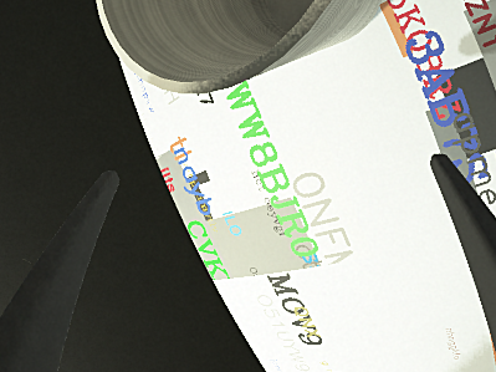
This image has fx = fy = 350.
How much do the fingers need to go left or right to get in line with the point at (419, 280)? In cm, please. A rough figure will do.

Estimate: 7 cm right.

Relative to my fingertips, how far to the side is the point at (404, 45)? In cm, please. A rough figure will do.

About 6 cm right, I think.

How much more must the gripper move forward for its fingers to be level with the point at (404, 45)? In cm, please. A rough figure will do.

6 cm or so.

How far does the hand need to go straight ahead to be even with the point at (430, 102)? In cm, please. A rough figure will do.

About 5 cm.

Is the point at (430, 102) sitting left or right of the fingertips?

Right for the point at (430, 102).

